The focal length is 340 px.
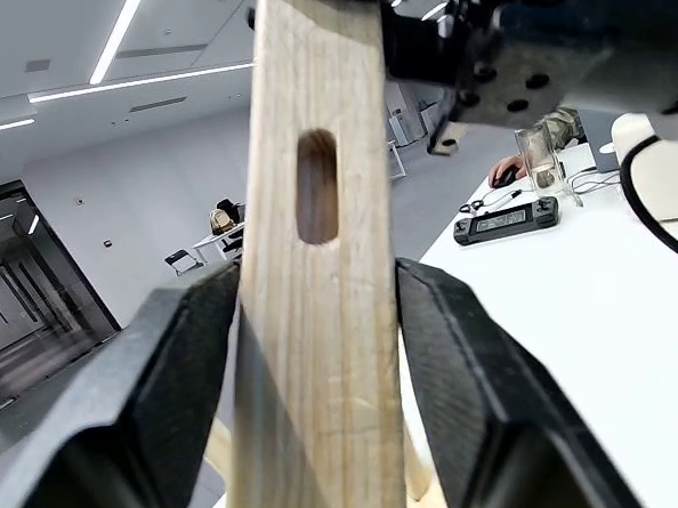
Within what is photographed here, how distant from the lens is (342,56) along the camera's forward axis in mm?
104

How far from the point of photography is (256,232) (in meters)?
0.089

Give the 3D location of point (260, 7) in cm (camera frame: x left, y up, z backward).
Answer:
(2.3, 7.4, -10.5)

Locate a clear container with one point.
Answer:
(540, 158)

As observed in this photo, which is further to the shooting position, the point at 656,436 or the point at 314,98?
the point at 656,436

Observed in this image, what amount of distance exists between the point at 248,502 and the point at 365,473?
1.02 inches

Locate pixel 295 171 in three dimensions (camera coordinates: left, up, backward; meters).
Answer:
(0.012, 0.022, -0.095)

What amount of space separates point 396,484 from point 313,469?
0.062ft

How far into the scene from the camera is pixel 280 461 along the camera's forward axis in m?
0.075

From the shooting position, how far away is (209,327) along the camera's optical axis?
7.7cm

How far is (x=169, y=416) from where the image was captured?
5.9 centimetres

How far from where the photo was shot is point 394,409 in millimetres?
80

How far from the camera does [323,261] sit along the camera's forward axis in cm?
8.8

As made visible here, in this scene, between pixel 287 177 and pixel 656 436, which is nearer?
pixel 287 177

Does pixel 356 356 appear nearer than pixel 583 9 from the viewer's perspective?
Yes

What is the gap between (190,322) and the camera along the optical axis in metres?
0.067

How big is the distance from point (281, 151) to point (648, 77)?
5.25 inches

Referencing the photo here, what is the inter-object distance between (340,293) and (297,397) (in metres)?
0.026
